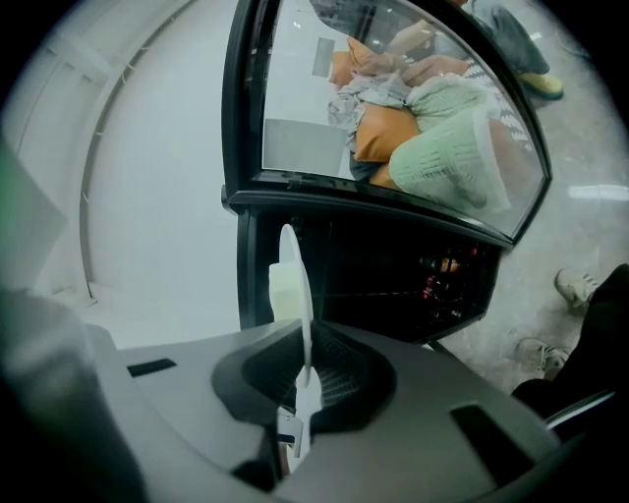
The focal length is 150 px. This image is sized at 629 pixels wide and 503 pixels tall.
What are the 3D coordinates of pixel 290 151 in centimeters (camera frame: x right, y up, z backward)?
(-3.0, 12.4, -16.6)

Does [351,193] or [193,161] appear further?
[193,161]

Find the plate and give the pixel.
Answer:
[292, 285]

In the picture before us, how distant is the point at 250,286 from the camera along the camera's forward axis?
0.247 meters

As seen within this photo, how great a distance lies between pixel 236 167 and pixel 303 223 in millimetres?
155

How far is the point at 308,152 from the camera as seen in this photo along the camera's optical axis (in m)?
0.171

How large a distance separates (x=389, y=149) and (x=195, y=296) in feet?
3.874

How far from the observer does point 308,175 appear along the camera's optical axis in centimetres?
18.7

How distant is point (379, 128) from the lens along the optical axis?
0.433 metres

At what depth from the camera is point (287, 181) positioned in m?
0.178

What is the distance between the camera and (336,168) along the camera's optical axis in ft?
0.618

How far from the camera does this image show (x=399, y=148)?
44.1 centimetres

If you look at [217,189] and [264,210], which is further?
[217,189]

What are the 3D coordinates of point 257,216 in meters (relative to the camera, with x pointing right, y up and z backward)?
(-0.094, 0.055, -0.234)

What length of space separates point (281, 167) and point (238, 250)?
0.150m

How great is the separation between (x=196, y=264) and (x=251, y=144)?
2.597ft

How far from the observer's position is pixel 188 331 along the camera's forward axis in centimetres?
69.1

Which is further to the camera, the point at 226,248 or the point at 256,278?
the point at 226,248
